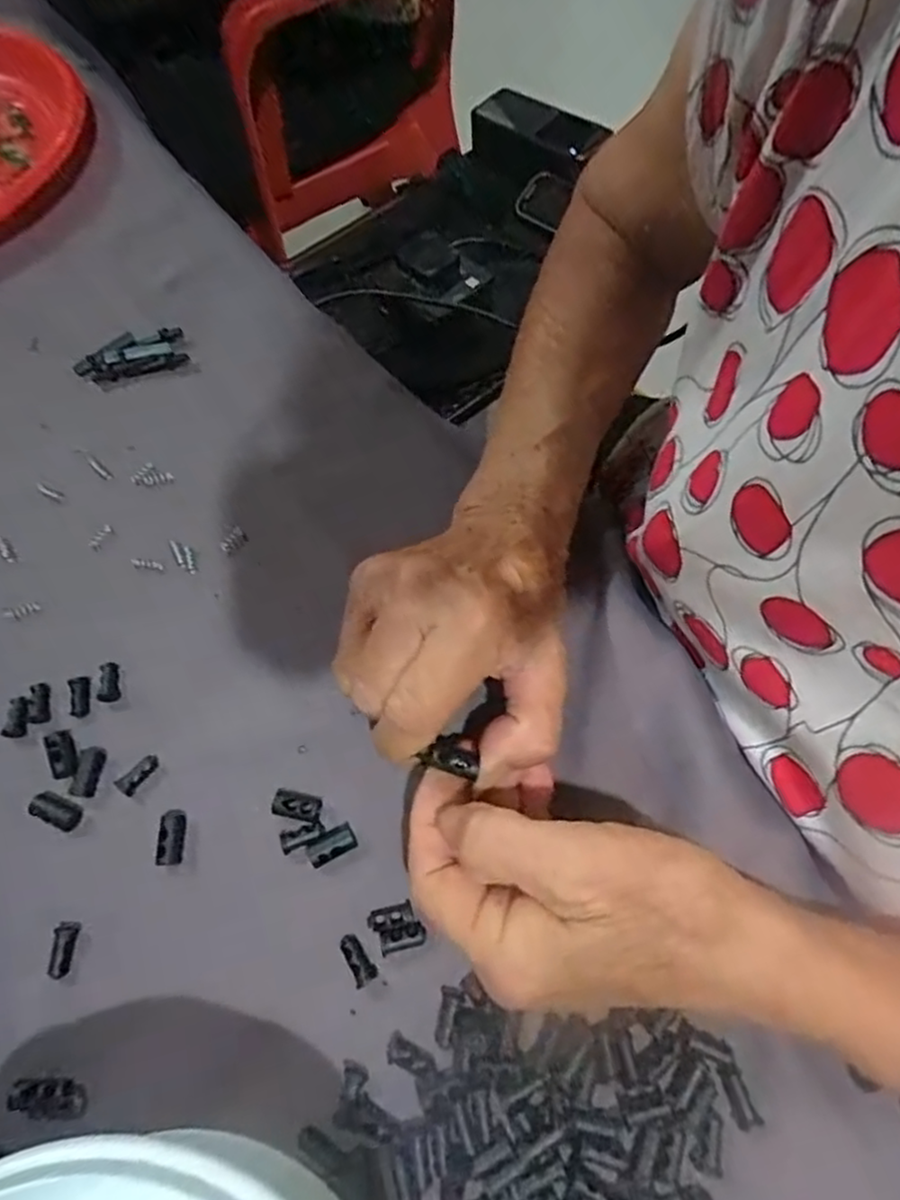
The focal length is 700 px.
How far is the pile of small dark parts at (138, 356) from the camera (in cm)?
37.7
